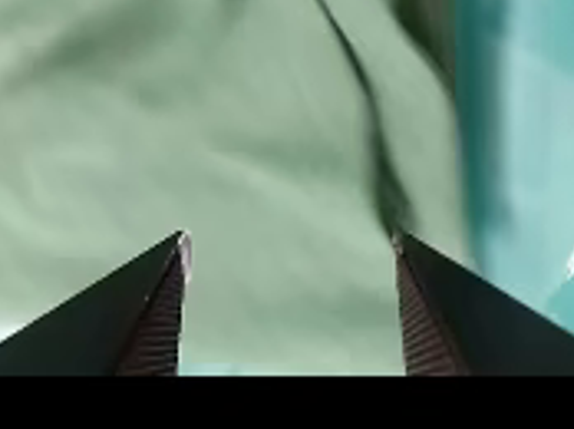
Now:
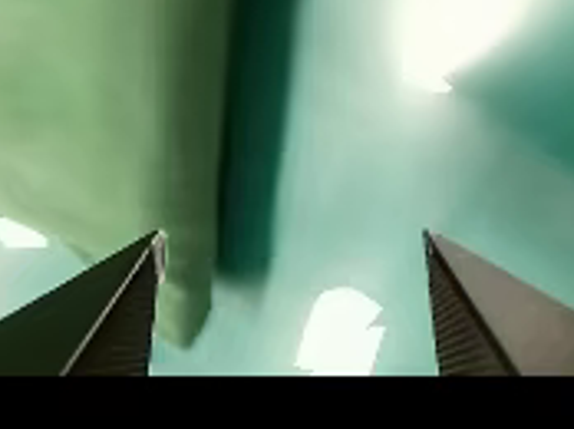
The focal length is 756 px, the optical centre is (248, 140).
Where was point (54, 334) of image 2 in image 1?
on the gripper
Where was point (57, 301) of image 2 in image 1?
on the gripper
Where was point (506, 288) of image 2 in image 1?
on the gripper
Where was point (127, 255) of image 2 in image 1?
on the gripper
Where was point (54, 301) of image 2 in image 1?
on the gripper
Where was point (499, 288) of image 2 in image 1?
on the gripper
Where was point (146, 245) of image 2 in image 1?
on the gripper
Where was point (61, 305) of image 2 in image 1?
on the gripper
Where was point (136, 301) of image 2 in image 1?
on the gripper
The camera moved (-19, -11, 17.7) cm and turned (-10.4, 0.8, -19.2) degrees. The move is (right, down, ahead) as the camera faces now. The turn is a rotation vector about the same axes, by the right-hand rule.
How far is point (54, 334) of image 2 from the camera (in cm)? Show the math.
Match in image 1: it moves with the camera, so can't triangulate
Depth by eye: about 11.8 cm
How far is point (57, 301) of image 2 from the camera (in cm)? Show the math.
Match in image 1: it moves with the camera, so can't triangulate
Depth by eye: about 13.0 cm
